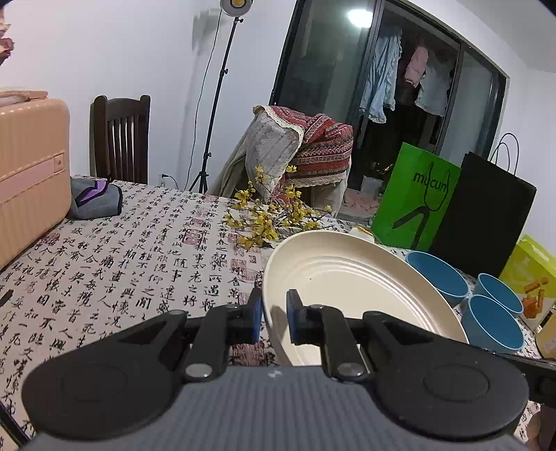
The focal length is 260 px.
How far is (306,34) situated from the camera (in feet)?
5.331

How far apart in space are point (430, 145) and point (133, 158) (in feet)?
13.000

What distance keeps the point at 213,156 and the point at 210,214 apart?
1294 mm

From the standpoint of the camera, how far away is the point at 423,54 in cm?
203.2

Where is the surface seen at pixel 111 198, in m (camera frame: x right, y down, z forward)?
(-0.374, -0.072, 0.501)

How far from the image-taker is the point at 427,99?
2.466 meters

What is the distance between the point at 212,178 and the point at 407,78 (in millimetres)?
2299

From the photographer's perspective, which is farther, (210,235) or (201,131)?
(201,131)

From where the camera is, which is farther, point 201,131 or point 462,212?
point 201,131

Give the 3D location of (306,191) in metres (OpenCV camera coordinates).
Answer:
(0.156, -0.201, 1.322)

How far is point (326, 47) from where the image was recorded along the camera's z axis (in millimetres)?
1699

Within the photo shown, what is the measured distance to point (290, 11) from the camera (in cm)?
145.8

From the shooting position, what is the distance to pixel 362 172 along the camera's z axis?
3.814m

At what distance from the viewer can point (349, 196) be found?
12.158 feet

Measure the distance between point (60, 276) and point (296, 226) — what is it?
18.98 inches

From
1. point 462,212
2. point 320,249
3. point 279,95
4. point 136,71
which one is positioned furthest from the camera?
point 279,95

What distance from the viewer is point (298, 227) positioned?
585 millimetres

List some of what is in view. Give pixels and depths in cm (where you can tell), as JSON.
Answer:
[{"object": "grey pouch", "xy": [96, 198], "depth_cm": 47.9}, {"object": "large cream plate", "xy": [348, 288], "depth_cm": 21.7}, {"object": "yellow flower branch", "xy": [271, 215]}, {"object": "dark chair", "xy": [120, 139], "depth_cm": 81.8}, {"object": "pink suitcase", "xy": [31, 167]}]
